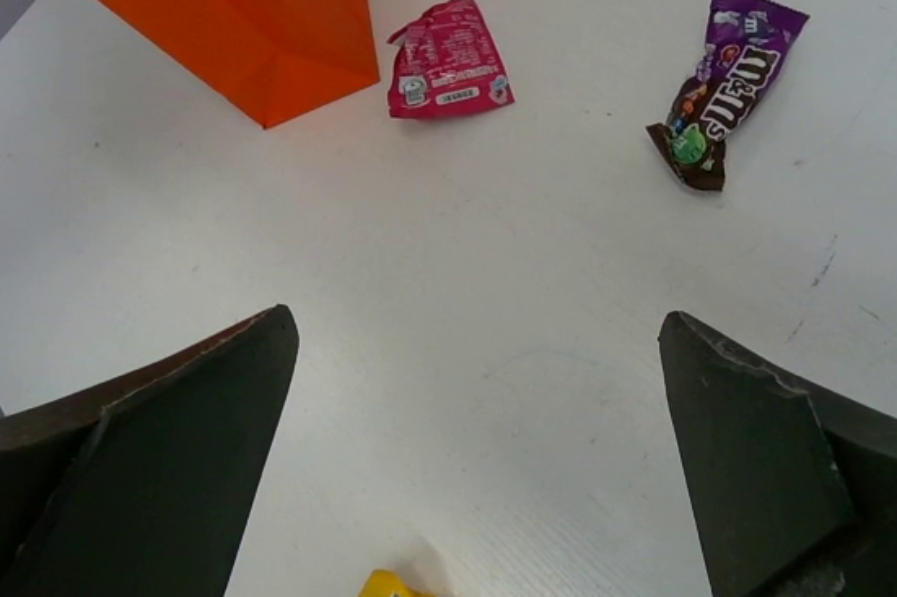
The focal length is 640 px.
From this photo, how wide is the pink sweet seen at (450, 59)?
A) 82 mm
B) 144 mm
A)
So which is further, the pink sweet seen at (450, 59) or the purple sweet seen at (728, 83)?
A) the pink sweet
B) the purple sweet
A)
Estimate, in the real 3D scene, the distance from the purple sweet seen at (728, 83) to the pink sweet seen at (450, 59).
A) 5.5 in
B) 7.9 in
B)
